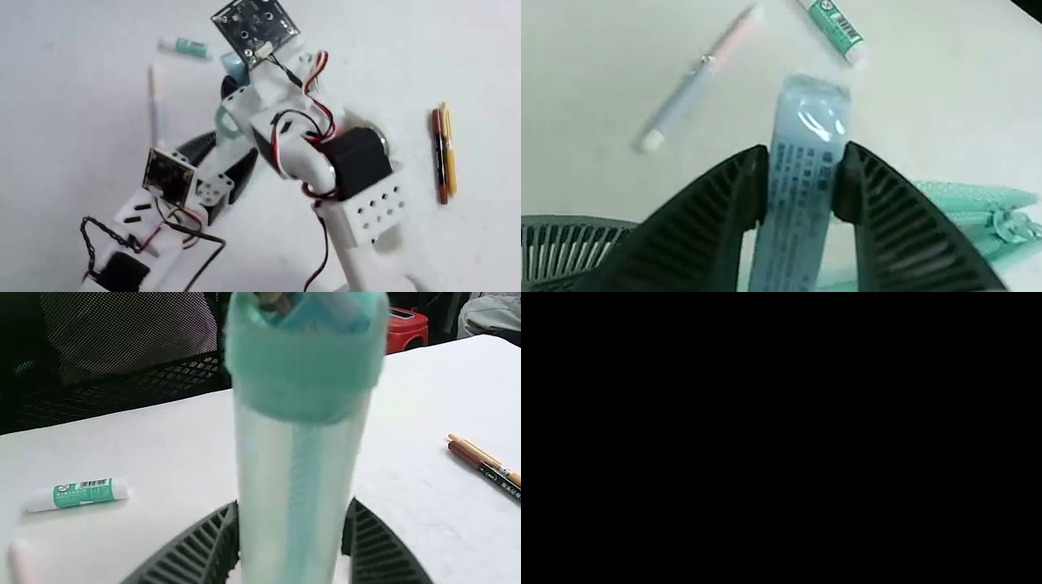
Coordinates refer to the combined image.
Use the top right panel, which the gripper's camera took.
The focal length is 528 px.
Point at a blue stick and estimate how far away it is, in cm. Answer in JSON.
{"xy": [797, 220], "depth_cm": 13.9}
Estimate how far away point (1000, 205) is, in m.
0.375
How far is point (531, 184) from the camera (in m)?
0.332
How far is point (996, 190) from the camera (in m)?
0.382
